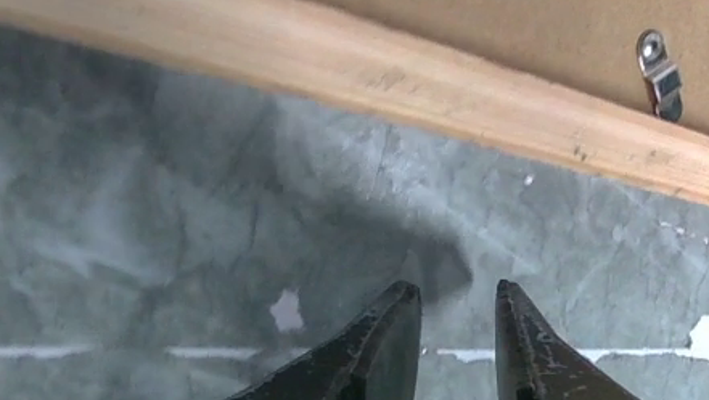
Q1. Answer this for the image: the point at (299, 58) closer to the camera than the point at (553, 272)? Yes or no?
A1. Yes.

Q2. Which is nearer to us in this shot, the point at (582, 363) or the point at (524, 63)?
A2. point at (582, 363)

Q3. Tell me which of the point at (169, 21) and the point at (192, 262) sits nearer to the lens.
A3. point at (169, 21)

